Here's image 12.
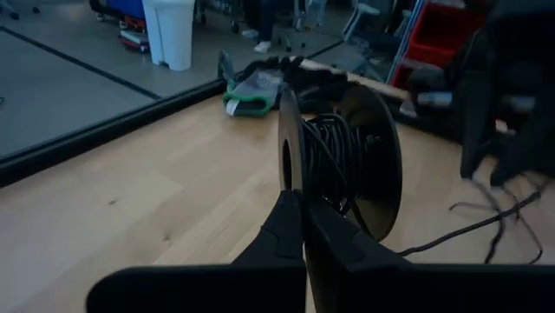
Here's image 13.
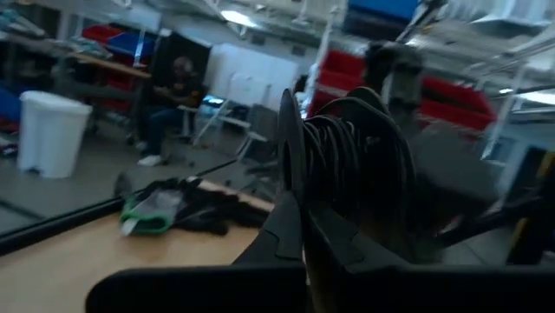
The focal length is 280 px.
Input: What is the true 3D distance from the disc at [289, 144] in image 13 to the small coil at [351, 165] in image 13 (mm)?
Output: about 28 mm
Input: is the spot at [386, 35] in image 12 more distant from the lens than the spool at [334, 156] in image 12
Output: yes
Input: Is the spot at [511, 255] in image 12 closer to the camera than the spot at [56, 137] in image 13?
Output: yes
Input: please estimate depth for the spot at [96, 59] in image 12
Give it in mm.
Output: about 2561 mm
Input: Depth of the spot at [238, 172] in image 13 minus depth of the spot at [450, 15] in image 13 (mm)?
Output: about 1147 mm
